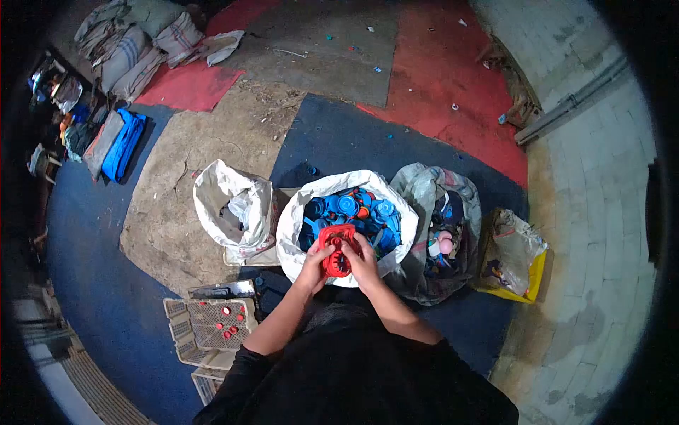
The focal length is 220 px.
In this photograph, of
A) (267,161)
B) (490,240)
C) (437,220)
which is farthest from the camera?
(267,161)

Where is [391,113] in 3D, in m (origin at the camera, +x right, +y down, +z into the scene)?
(0.512, -0.867, 1.687)

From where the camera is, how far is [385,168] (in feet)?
5.115

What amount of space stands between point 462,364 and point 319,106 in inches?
92.67

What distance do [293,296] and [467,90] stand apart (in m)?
2.850

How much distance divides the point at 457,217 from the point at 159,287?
233.2 cm

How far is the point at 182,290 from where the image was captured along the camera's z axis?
1.338m

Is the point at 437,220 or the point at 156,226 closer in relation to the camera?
the point at 437,220

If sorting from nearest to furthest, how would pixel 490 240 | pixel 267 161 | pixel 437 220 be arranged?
1. pixel 437 220
2. pixel 490 240
3. pixel 267 161

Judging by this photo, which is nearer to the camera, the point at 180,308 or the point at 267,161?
the point at 180,308

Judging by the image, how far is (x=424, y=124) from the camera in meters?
1.695

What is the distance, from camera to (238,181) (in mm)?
719

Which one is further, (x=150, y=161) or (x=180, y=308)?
(x=150, y=161)

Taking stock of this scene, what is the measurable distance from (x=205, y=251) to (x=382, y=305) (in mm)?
1366

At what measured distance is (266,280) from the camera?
1383 millimetres

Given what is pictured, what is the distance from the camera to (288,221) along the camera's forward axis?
0.572 meters

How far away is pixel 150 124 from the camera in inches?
57.98

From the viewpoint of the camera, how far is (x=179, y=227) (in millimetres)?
1376

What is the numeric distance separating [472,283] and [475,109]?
1917mm

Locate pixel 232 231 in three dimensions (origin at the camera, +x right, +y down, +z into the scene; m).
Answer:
(-0.374, 0.065, 0.756)

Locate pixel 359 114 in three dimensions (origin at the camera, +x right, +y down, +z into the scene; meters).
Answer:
(0.220, -0.816, 1.646)

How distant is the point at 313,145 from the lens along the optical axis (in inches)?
60.32

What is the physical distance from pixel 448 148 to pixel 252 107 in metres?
1.704
